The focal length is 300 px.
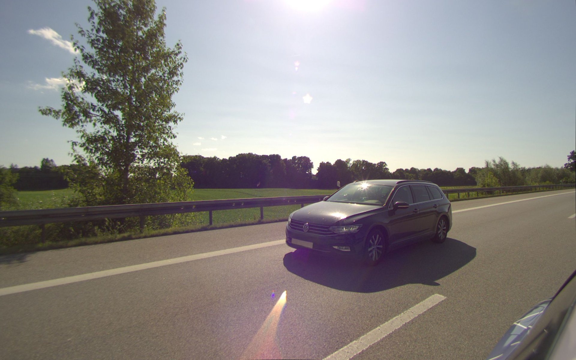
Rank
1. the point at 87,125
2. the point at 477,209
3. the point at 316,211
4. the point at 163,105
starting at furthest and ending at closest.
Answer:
the point at 477,209
the point at 163,105
the point at 87,125
the point at 316,211

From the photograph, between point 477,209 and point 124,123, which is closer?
point 124,123

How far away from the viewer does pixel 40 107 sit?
32.6 feet

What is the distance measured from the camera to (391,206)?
18.2 ft

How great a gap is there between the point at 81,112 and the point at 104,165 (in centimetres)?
176

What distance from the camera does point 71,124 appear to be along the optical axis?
968 centimetres

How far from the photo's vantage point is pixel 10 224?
5.97 meters

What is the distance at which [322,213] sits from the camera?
19.3 feet

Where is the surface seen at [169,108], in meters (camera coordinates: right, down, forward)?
(-5.02, -2.85, 13.01)

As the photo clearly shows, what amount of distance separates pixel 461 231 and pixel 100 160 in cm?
1148

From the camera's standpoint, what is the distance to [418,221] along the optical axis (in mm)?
5973

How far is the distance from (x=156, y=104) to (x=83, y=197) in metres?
4.06

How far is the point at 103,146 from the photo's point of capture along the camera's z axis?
10400 millimetres

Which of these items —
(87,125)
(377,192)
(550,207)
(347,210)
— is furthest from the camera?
(550,207)

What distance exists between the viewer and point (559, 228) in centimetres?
878

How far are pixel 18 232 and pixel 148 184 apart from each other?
3.67 m

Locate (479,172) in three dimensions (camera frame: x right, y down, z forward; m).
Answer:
(34.18, -0.75, 52.13)

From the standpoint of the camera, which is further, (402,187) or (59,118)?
(59,118)

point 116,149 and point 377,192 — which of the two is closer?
point 377,192

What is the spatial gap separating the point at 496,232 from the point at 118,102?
40.3ft

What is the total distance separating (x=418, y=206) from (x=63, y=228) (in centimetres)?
1037

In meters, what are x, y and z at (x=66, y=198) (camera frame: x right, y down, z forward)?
(-9.20, 0.89, 12.57)

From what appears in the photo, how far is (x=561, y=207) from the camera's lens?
15.2 meters
